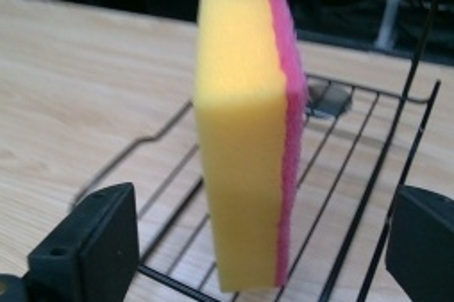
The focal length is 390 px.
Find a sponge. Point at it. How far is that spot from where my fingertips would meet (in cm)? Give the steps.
Where the fingertips would meet: pixel (262, 226), depth ≈ 11.2 cm
Sponge: pixel (249, 99), depth ≈ 10.0 cm
Forward = object depth - fingertip depth = 10.0 - 11.2 = -1.2 cm
Right of the fingertips ≈ -0.4 cm
Down from the fingertips ≈ -3.4 cm
Straight-line distance = √(forward² + right² + down²) = √((-1.2)² + (-0.4)² + (-3.4)²) = 3.6 cm
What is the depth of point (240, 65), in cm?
10.6
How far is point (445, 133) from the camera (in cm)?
28.9
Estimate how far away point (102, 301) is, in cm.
8.1
